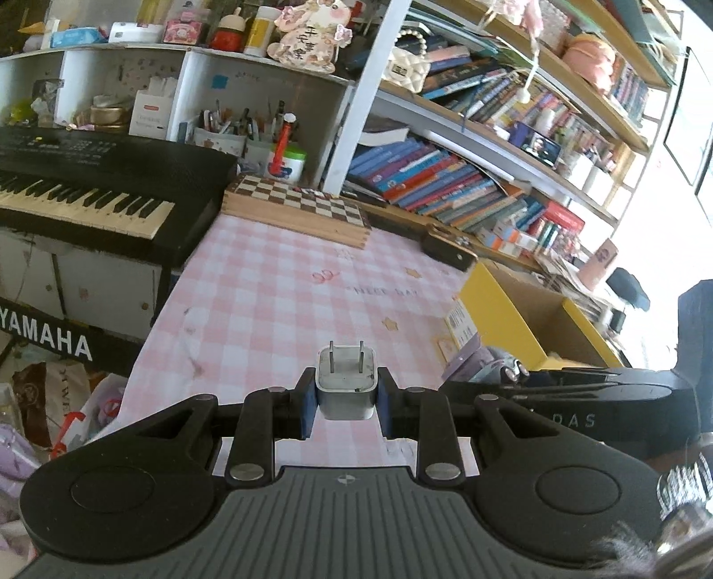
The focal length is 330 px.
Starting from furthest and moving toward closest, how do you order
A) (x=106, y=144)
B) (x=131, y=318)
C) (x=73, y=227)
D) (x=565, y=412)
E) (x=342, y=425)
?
(x=131, y=318) → (x=106, y=144) → (x=73, y=227) → (x=342, y=425) → (x=565, y=412)

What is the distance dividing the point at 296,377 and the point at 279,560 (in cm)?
30.5

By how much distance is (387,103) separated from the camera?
0.820m

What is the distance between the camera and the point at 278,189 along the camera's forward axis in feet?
2.116

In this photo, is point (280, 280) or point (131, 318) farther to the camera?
point (131, 318)

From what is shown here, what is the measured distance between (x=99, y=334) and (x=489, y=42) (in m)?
1.175

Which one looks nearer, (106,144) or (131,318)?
(106,144)

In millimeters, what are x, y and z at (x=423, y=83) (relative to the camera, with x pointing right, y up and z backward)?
(186, 499, -652)

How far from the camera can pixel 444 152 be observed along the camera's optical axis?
0.771m

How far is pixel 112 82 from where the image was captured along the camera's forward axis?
691 millimetres

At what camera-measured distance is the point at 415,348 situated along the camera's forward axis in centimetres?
44.8

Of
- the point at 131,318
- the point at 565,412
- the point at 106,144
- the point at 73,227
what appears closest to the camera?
the point at 565,412

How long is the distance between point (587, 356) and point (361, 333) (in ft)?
1.307

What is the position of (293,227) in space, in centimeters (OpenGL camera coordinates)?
(-9.3, 12.8, -60.6)

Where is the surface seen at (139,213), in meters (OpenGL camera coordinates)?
(-0.333, 0.135, -0.456)

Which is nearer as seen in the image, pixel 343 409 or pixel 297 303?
pixel 343 409

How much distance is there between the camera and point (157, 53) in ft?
2.224

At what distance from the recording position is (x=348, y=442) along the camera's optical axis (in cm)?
29.4

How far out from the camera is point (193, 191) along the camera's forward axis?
535mm

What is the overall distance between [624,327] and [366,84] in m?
0.983

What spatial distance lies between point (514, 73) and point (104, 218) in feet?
3.177

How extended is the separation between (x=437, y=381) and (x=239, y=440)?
374mm

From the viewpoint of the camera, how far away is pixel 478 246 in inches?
33.67
